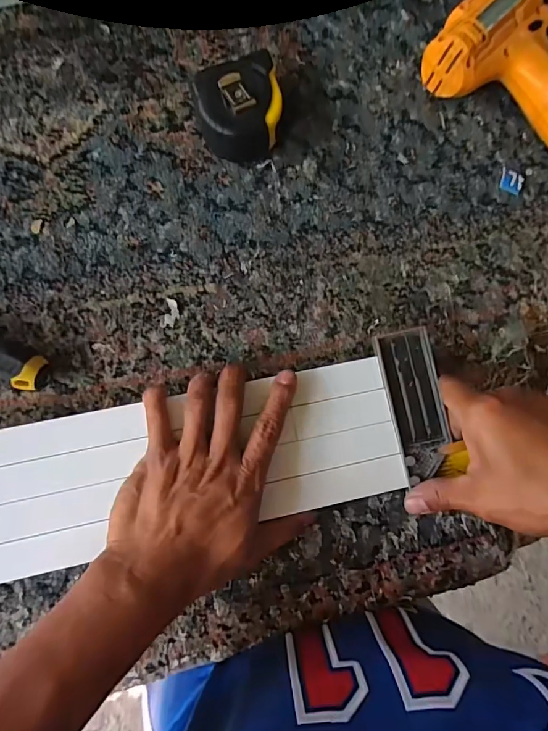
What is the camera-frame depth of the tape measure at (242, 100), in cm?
34.7
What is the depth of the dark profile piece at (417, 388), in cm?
32.5
